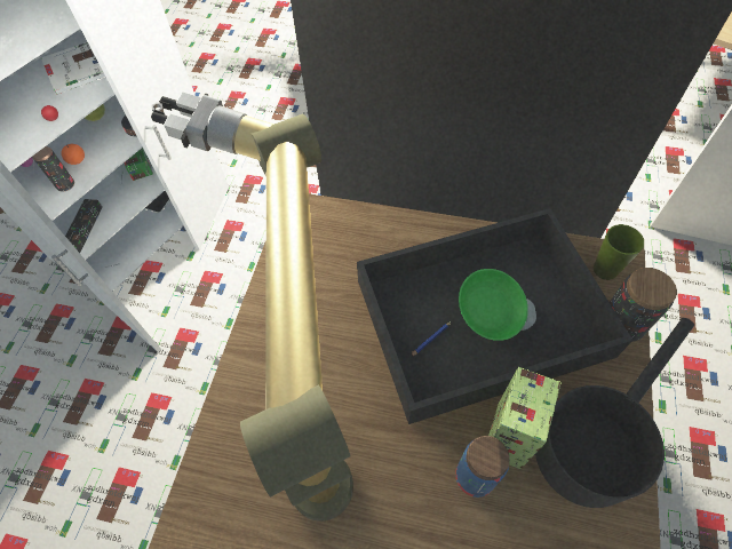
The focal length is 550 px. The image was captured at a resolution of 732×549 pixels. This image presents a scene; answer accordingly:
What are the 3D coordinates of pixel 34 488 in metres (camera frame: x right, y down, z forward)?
(-0.927, 0.601, 1.533)

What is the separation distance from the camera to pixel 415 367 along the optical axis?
99.1cm

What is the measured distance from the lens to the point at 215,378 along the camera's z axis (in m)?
1.00

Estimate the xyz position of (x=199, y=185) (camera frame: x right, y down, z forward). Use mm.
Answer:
(-564, -300, 1855)

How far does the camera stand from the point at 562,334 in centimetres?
101.7

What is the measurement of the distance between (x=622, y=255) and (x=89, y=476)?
1.49 m

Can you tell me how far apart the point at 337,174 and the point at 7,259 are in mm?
1299

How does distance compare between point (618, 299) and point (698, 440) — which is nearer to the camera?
point (618, 299)

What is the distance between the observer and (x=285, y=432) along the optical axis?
508 mm

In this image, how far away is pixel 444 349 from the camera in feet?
3.31

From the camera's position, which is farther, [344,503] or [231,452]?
[231,452]

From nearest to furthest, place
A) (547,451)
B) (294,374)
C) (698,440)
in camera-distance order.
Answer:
(294,374)
(547,451)
(698,440)

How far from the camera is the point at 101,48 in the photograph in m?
1.26

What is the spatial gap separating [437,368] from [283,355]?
1.572 feet

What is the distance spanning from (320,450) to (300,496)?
24.6 centimetres

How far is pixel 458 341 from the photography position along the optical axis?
101.6 cm

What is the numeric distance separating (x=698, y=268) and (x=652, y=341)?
13.70 inches

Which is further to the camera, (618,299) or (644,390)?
(618,299)

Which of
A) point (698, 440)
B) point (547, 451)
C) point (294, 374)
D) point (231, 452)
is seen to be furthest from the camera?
point (698, 440)

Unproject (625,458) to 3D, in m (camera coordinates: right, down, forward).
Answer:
(0.424, 0.301, 0.897)

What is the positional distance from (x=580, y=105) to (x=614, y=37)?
0.536ft

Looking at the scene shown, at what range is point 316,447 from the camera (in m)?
0.51

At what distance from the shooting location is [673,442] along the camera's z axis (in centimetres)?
154.8
